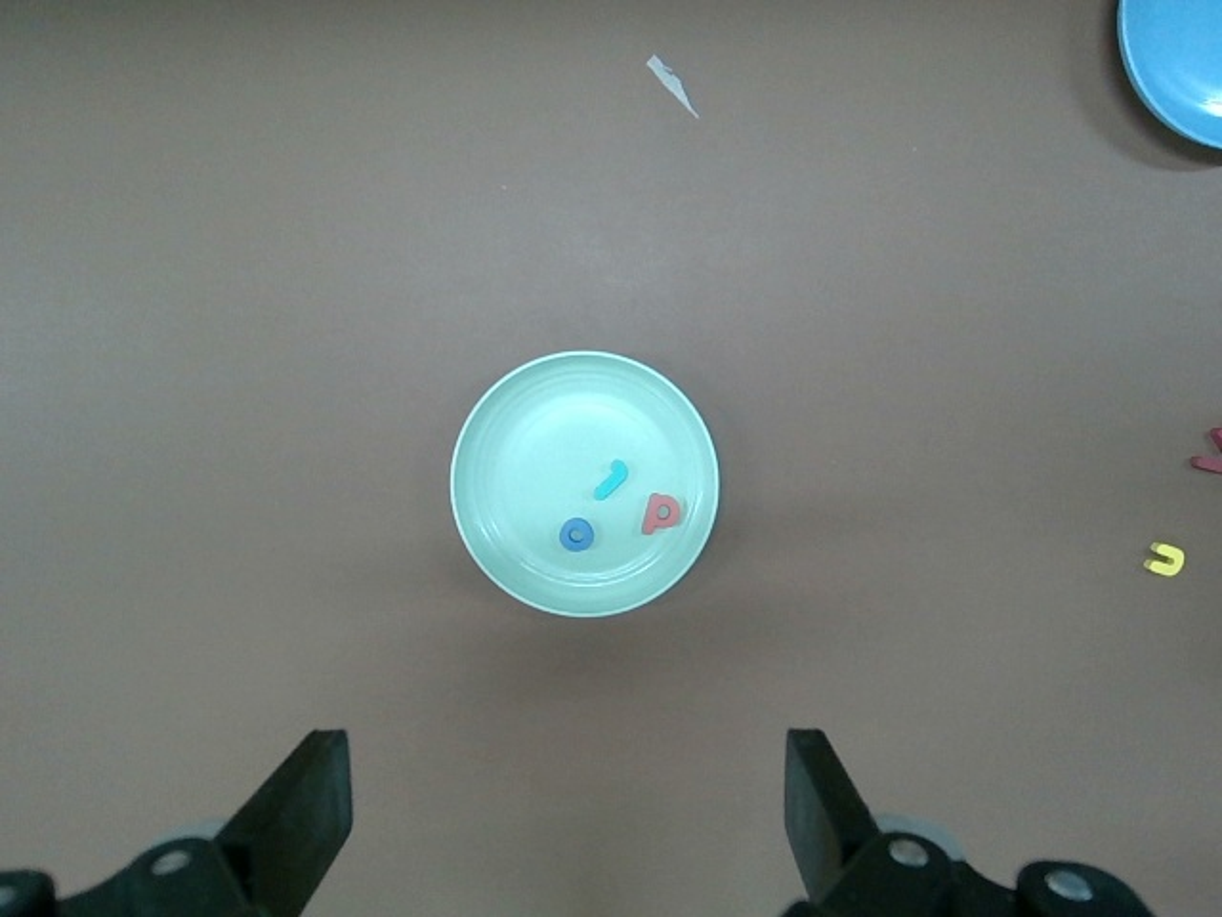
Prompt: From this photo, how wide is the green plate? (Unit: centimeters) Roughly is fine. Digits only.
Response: 20

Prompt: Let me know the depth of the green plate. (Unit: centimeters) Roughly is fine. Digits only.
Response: 57

